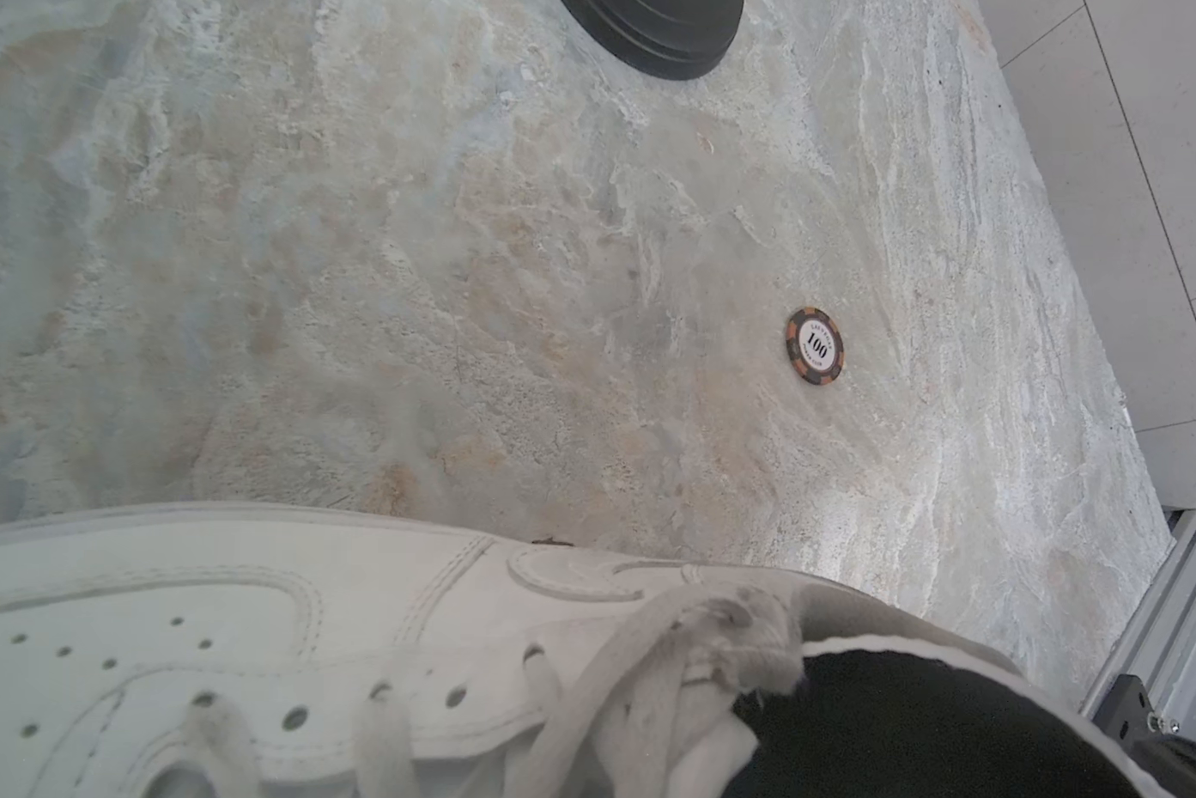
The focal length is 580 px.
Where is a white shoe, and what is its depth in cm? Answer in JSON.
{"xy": [88, 738], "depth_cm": 10.1}
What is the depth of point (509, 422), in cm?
21.8
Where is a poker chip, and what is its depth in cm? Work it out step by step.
Location: (815, 348)
Edge pixels: (802, 309), (827, 383)
Size in pixels = √((827 − 802)² + (383 − 309)²) = 78 px
Physical size ≈ 3.9 cm
Depth = focal length × physical size / size in pixels = 580 × 3.9 / 78 = 29.0 cm
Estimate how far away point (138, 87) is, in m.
0.173
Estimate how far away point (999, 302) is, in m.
0.411
